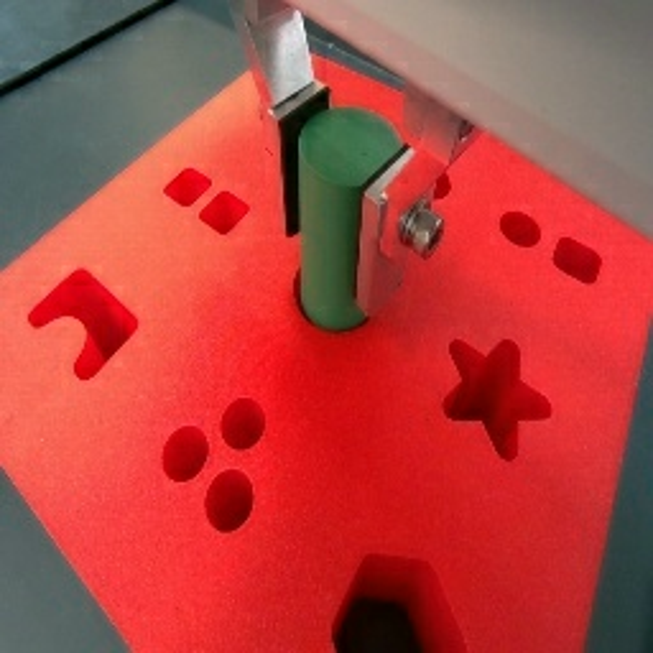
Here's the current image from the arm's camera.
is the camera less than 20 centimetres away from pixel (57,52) No.
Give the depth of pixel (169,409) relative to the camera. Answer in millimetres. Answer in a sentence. From the viewpoint of this photo, pixel (169,409) is 138 millimetres away.
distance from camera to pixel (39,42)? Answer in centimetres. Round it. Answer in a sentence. The distance between the lens and pixel (39,42) is 34 centimetres.
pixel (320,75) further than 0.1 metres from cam Yes.
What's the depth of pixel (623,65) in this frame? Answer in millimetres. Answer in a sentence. The range from the camera to pixel (623,65) is 52 millimetres.
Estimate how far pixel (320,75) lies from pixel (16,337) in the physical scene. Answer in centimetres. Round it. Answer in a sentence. Taking depth into account, pixel (16,337) and pixel (320,75) are 19 centimetres apart.
